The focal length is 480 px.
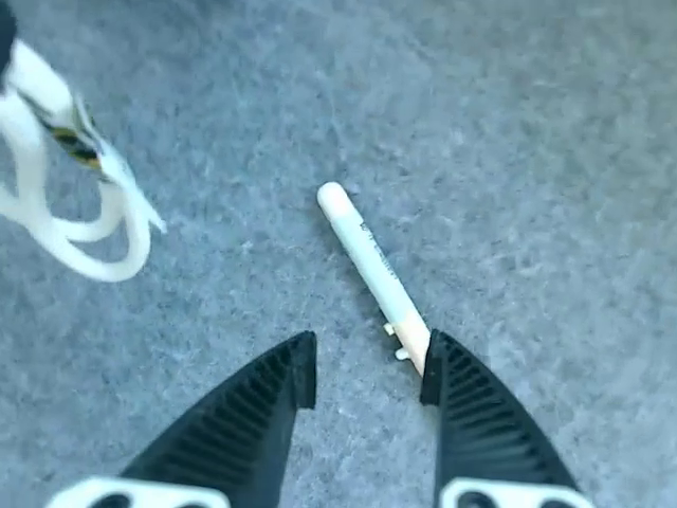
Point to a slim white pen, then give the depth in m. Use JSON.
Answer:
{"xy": [372, 273], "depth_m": 0.192}

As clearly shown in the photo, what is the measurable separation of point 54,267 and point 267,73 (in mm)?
118

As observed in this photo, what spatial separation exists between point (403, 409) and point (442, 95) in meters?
0.134

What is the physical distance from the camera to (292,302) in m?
0.199

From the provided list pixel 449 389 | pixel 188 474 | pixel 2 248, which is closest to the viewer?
pixel 188 474

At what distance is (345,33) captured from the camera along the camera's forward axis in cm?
20.2

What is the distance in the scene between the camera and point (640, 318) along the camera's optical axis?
0.675ft

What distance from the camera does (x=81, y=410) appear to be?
0.637 ft

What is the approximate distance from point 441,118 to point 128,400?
6.89 inches

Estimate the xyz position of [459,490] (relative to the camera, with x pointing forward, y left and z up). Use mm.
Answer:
(75, -17, -37)

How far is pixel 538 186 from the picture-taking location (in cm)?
20.5

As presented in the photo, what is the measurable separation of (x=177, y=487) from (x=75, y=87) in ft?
0.596

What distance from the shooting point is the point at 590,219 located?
205 millimetres

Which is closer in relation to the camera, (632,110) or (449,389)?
(449,389)

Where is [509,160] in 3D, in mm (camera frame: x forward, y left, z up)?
(204, -68, 40)

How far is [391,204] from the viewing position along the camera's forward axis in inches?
7.93

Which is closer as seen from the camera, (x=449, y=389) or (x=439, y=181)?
(x=449, y=389)

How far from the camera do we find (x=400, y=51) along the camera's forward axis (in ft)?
0.665
